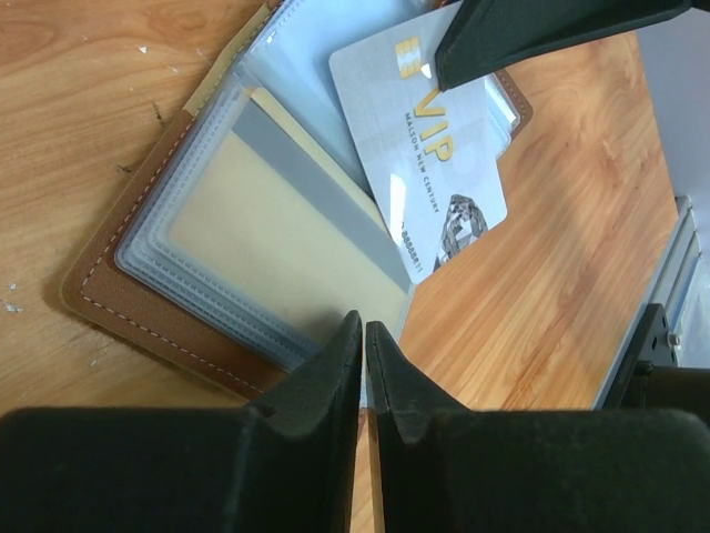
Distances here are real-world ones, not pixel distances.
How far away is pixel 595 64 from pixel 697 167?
254 millimetres

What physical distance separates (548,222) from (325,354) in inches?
8.49

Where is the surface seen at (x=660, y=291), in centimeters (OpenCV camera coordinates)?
(27.8, 2.3, 42.8)

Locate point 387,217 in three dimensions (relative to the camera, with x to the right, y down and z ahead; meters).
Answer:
(0.011, -0.017, 0.165)

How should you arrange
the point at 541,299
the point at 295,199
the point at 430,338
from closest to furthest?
the point at 295,199, the point at 430,338, the point at 541,299

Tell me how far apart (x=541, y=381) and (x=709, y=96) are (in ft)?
1.368

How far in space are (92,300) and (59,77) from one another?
5.3 cm

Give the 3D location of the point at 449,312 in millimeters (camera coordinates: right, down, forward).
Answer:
(41, 20, 208)

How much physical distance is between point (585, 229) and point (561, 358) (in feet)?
0.311

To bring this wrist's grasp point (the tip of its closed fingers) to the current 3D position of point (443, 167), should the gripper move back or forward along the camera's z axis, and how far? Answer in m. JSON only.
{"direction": "forward", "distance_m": 0.021}

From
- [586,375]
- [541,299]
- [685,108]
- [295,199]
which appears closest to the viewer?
[295,199]

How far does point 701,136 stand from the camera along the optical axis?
1.649 feet

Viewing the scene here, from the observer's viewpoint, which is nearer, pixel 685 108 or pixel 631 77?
pixel 631 77

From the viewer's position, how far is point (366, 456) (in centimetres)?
16.4

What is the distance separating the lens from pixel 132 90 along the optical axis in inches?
4.92

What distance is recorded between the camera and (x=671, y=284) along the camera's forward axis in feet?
1.480

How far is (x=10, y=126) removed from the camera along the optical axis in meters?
0.106

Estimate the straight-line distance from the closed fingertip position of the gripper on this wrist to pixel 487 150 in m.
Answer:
0.084

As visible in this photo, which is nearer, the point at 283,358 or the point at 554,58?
the point at 283,358

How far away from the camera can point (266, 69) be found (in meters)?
0.137

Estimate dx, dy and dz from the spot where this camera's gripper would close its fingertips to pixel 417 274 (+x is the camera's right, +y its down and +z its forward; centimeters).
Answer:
(2.1, -1.7, 2.7)

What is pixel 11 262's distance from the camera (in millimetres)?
104

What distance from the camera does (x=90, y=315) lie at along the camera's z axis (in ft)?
0.358

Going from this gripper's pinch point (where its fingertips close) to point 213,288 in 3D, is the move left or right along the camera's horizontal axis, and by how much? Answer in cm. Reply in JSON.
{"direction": "left", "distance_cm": 3.7}

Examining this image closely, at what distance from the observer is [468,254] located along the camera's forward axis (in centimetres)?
22.2
